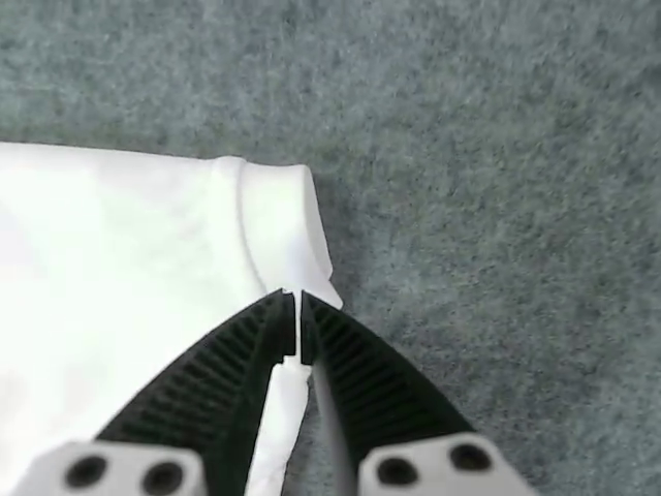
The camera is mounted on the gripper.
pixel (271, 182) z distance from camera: 13.5 centimetres
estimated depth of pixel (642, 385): 17.3 centimetres
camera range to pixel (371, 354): 10.4 centimetres
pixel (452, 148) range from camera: 14.3 centimetres
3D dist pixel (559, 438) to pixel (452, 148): 12.0 centimetres
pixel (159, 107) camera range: 13.7 centimetres
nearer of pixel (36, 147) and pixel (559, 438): pixel (36, 147)
